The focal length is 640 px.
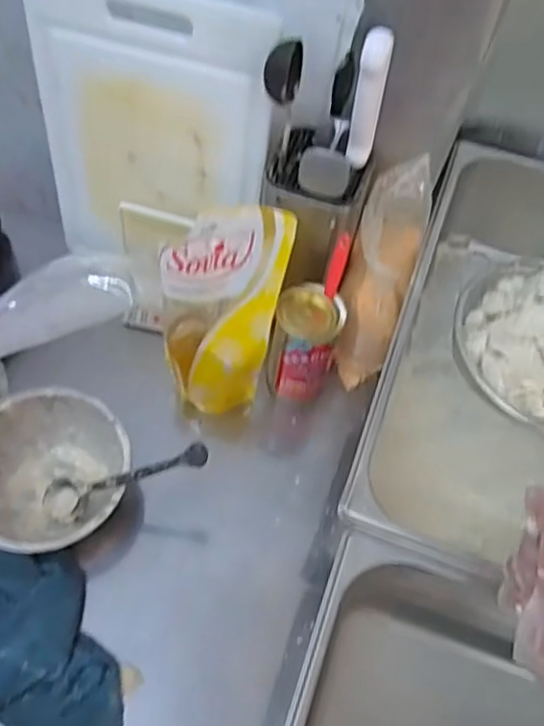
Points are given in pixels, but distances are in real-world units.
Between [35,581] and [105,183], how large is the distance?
440 mm

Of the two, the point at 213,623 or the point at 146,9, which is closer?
the point at 146,9

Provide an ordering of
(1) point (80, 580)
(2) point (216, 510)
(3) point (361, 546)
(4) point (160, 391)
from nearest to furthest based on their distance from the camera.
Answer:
(3) point (361, 546) → (1) point (80, 580) → (2) point (216, 510) → (4) point (160, 391)

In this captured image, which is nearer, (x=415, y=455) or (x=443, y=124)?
(x=443, y=124)

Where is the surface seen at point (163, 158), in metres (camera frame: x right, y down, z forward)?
(-0.118, -0.221, 0.705)

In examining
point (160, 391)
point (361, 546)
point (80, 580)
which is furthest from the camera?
point (160, 391)

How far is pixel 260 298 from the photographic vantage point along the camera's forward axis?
0.660m

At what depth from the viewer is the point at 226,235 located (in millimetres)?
626

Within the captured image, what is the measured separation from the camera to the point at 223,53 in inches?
23.28

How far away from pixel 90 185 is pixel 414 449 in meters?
0.487

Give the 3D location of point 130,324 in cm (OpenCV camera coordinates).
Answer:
(-17.9, -4.9, 80.7)

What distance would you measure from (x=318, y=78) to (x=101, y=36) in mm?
210

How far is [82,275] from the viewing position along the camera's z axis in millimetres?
701

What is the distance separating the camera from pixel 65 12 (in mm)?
604

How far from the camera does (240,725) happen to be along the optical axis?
0.629 m

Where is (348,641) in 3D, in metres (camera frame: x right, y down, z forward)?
(0.073, 0.265, 0.606)

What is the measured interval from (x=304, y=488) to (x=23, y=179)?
766 millimetres

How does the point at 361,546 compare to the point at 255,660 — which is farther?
the point at 255,660

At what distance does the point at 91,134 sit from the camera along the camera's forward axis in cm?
69.4

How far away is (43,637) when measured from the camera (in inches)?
23.54

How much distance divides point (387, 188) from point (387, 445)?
0.943 ft

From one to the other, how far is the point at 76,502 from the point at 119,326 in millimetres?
243

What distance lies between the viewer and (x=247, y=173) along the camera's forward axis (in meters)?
0.691
